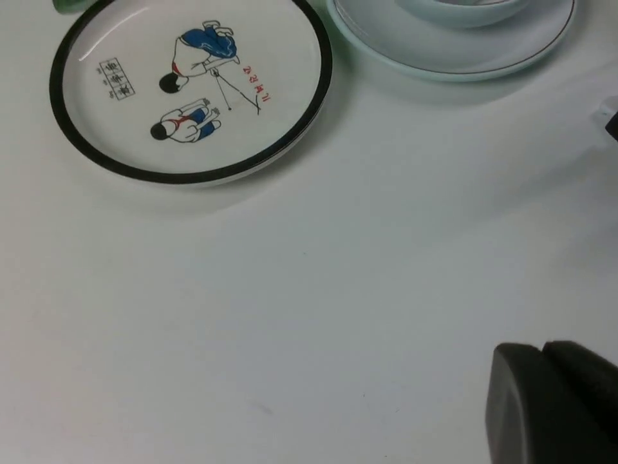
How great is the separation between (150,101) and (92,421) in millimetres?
211

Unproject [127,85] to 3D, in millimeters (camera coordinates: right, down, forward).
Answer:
(-127, -102, 409)

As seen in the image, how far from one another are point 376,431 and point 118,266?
18.0 centimetres

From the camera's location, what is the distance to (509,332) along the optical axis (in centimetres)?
32.8

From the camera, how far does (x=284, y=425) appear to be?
0.309 meters

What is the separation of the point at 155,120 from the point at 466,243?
0.220 meters

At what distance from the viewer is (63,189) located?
0.379m

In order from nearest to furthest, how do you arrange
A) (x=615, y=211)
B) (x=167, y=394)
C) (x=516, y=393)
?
1. (x=516, y=393)
2. (x=167, y=394)
3. (x=615, y=211)

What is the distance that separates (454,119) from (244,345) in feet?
0.677

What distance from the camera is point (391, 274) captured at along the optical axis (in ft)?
1.134

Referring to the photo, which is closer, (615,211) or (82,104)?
(615,211)

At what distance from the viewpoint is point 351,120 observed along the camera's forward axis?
39.8 centimetres

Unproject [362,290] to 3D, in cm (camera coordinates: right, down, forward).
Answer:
(3.1, 3.5, 34.2)

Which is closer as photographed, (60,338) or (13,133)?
(60,338)

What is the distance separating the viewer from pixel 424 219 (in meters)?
0.362

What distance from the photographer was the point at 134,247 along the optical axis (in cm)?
35.9

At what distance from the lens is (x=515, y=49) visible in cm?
41.0

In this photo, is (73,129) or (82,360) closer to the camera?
(82,360)

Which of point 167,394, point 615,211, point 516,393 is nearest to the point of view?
point 516,393

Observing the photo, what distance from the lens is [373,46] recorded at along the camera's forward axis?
408 millimetres

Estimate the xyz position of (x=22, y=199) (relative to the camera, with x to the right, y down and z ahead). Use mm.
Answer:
(-184, -21, 377)

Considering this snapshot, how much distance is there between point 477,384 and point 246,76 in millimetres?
253

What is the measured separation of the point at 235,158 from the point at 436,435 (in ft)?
0.676
